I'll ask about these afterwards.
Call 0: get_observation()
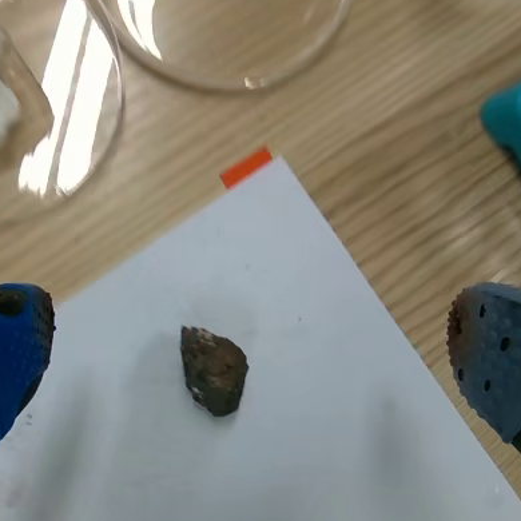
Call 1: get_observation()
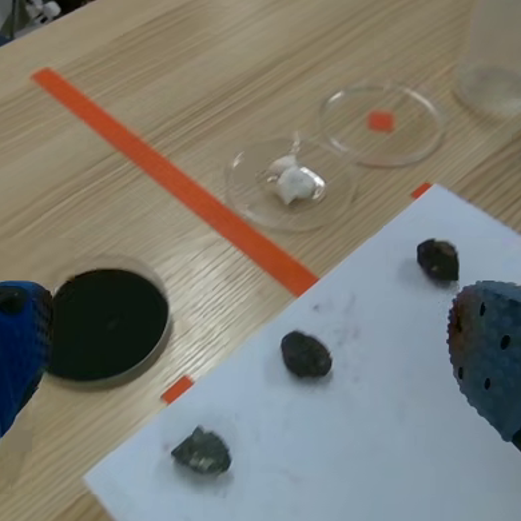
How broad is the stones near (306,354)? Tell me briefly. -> Something like 2.6 centimeters.
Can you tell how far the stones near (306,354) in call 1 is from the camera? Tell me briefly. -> It's roughly 28.0 centimeters from the lens.
